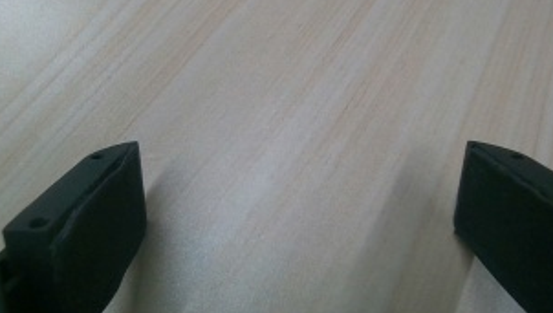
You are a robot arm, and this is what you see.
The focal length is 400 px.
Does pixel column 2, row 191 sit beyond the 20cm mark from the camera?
No
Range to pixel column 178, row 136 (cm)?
Roughly 11.4cm from the viewpoint.
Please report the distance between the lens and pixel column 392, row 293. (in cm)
That's 9.8cm.
